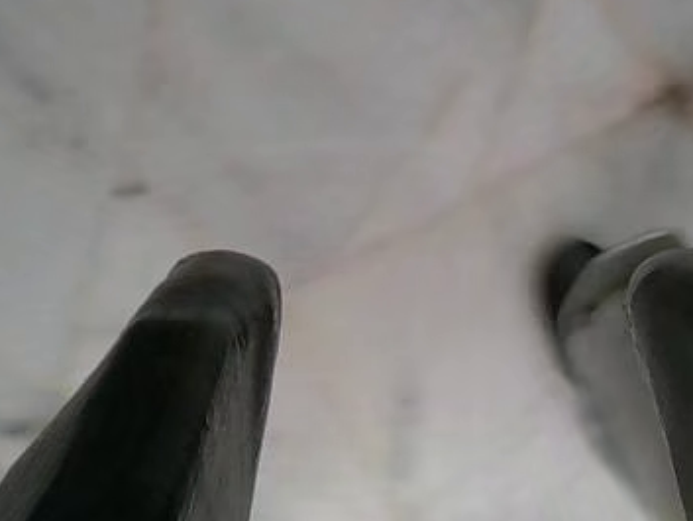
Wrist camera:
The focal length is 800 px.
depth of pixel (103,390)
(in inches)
2.7 inches.
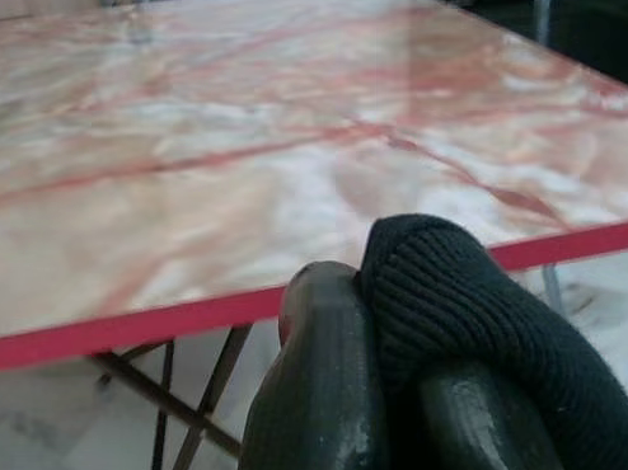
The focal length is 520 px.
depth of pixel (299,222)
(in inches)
9.3 inches.
